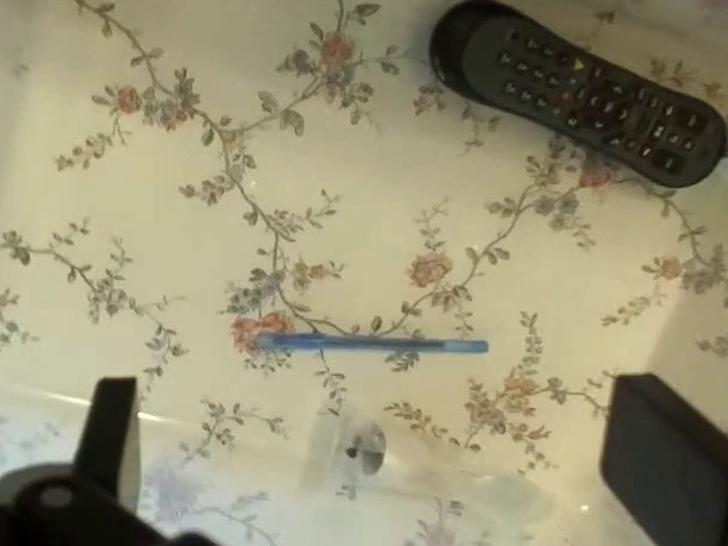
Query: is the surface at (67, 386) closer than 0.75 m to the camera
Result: yes
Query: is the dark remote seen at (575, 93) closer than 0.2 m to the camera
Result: no
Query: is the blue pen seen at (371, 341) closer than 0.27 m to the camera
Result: no
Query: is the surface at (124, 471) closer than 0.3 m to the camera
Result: yes
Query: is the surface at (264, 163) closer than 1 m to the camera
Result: yes
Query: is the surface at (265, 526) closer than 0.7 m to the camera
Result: yes
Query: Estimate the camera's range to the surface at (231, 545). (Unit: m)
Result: 0.566 m
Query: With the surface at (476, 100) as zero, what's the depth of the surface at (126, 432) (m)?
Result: -0.371 m
